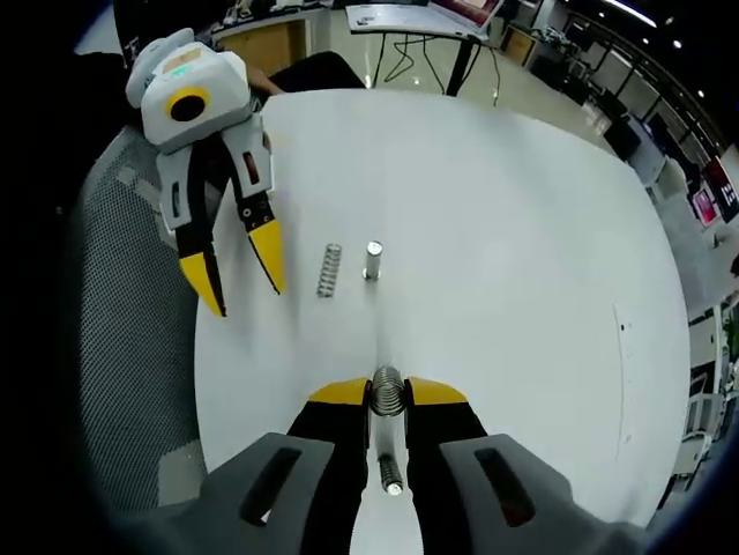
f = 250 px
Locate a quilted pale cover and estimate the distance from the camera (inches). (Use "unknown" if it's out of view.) unknown
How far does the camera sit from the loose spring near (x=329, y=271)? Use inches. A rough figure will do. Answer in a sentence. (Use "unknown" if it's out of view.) Looking through the camera, the loose spring near (x=329, y=271) is about 9 inches away.
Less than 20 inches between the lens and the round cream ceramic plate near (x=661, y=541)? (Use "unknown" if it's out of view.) unknown
